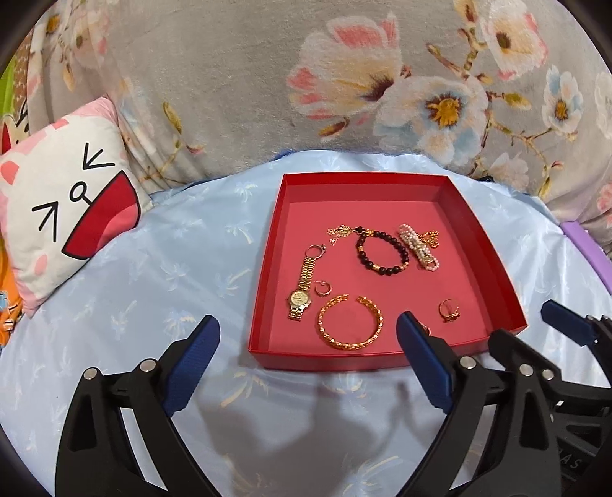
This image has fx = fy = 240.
<question>Which is nearer in depth, pixel (452,224) or the gold watch at (300,298)?</question>
<answer>gold watch at (300,298)</answer>
<question>Taking the red tray at (268,268) as the closer one, how much farther is the grey floral blanket at (230,96), in cm? Number only.</question>
<answer>9.8</answer>
<question>Which is nearest the camera out of pixel (332,65) and pixel (230,325)?</question>
<answer>pixel (230,325)</answer>
